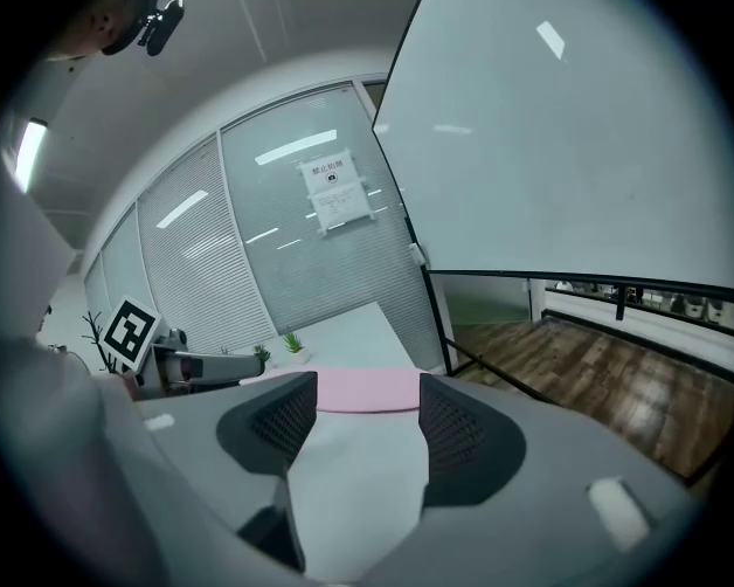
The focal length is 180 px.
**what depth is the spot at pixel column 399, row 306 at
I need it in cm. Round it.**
114 cm or so.

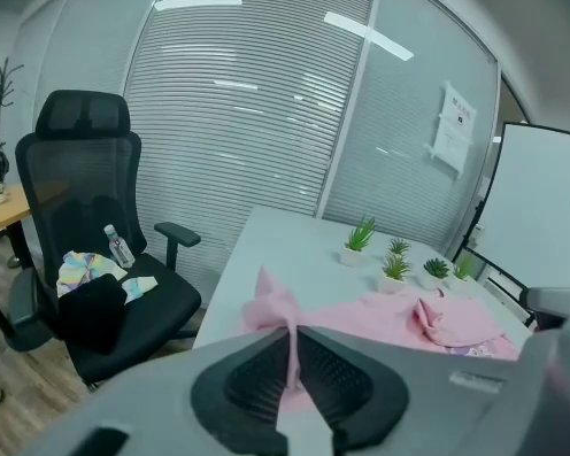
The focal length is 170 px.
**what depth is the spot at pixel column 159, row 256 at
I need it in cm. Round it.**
87 cm or so.

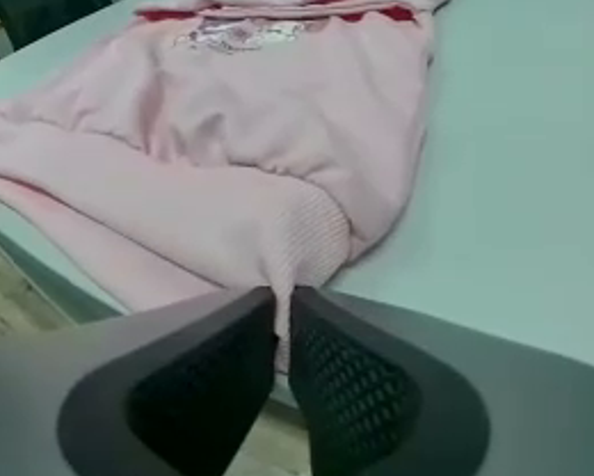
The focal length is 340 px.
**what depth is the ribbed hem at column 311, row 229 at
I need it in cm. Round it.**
14 cm or so.

